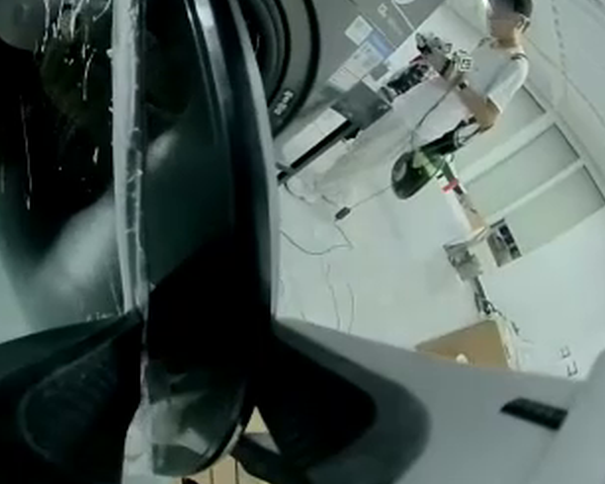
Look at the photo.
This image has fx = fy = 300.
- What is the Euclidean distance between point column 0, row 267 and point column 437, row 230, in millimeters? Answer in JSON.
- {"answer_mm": 3550}
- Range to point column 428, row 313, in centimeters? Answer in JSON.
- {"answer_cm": 303.6}
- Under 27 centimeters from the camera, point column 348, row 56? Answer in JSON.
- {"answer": false}
